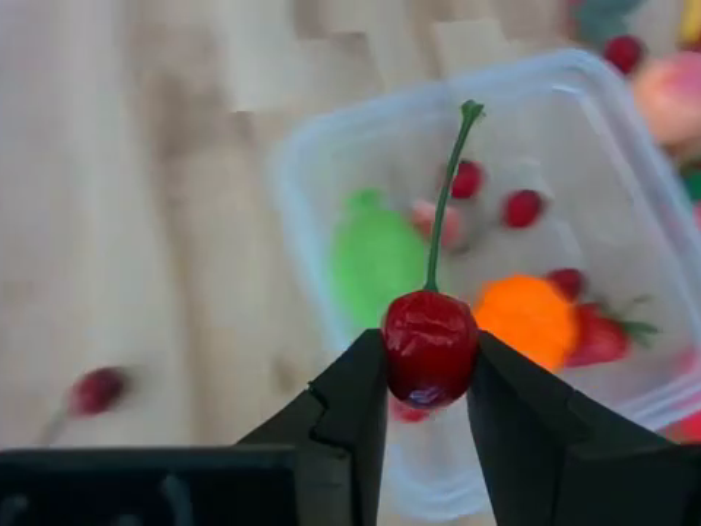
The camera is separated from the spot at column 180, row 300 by 254 mm.
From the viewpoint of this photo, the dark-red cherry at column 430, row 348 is 94 mm away.
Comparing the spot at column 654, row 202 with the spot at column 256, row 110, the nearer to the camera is the spot at column 654, row 202.
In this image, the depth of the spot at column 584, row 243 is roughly 265 mm.
